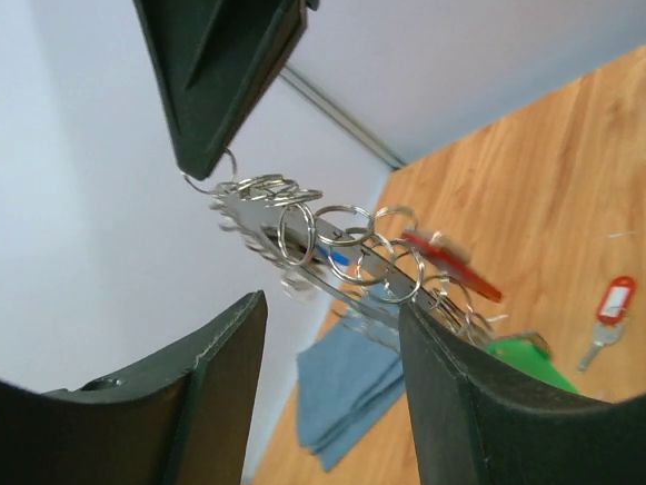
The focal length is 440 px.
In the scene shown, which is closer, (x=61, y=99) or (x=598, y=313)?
(x=598, y=313)

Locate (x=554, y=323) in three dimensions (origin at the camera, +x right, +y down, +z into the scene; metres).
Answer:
(0.223, 0.078, 0.409)

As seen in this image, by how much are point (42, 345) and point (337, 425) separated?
44.7cm

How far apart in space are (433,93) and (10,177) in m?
0.715

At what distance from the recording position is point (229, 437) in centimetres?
9.7

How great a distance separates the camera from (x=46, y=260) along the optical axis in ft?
2.164

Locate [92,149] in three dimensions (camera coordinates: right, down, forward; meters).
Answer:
(-0.378, -0.152, 0.718)

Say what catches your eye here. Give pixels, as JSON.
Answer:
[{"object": "green tag", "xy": [532, 364]}]

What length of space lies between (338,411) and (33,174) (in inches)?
22.83

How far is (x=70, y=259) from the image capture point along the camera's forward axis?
0.676 m

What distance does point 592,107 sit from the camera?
540mm

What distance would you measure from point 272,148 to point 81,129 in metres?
0.336

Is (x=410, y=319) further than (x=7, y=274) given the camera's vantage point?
No

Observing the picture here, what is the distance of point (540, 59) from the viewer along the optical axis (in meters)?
0.665

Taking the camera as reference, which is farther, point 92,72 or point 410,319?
point 92,72

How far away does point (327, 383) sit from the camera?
651 mm

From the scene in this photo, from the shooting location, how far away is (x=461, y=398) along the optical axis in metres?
0.071

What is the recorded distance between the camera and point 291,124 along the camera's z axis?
0.909 meters
